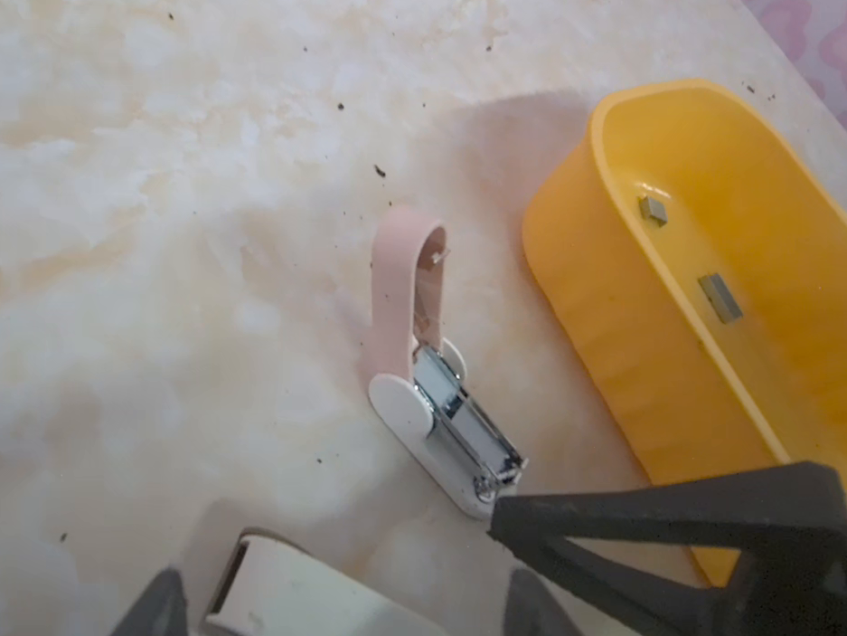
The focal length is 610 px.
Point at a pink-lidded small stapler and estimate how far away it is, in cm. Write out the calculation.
Location: (421, 399)
Edges: (377, 229), (477, 518)
Span in the image = √((477 - 377)² + (518 - 229)²) = 306 px
Physical span ≈ 10.6 cm
Depth = focal length · physical span / span in the image = 610 · 10.6 / 306 = 21.1 cm
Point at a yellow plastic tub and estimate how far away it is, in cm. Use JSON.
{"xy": [668, 376], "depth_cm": 23.2}
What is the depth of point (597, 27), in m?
0.438
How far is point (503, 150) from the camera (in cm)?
32.7
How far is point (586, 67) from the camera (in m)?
0.405
